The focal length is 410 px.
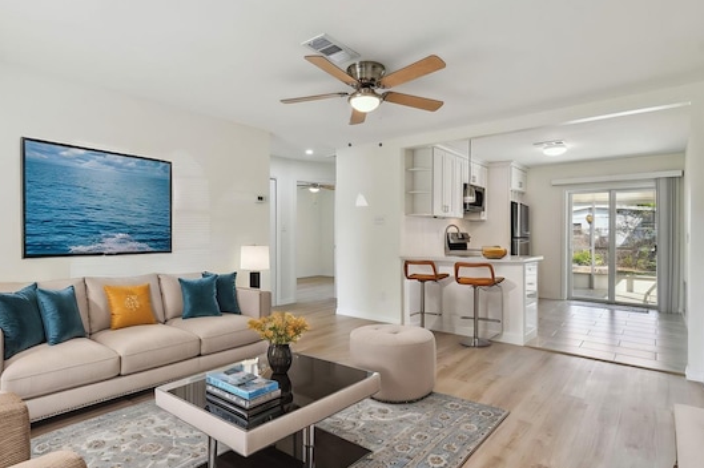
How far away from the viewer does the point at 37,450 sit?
2358mm

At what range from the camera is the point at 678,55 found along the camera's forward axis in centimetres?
311

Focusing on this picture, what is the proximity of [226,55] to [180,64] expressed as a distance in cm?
46

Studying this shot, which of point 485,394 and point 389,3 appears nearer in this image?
point 389,3

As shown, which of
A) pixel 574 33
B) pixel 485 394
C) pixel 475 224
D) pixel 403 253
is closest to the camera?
pixel 574 33

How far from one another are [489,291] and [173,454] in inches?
153

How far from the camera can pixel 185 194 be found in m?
4.44

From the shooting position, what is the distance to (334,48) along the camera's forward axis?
2921 millimetres

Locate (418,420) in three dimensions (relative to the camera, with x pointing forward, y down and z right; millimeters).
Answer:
(2804, 1262, 446)

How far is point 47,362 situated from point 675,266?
8.44 metres

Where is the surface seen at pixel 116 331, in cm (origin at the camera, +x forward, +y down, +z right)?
(329, 79, -192)

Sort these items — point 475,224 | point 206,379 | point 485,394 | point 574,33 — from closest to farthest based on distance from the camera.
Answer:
point 206,379 < point 574,33 < point 485,394 < point 475,224

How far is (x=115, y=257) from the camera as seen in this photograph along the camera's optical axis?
3.84 metres

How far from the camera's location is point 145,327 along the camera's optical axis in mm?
3383

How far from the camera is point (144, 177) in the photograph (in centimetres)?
405

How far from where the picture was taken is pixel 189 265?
14.7ft

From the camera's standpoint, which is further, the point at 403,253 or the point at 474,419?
the point at 403,253

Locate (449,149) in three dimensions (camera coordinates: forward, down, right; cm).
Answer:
(622, -128, 146)

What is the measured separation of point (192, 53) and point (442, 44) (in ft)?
6.08

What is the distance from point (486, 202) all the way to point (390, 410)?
223 inches

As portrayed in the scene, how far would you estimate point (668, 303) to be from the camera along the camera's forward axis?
22.7ft

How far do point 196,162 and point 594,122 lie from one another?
4684mm

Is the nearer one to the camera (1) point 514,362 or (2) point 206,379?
(2) point 206,379
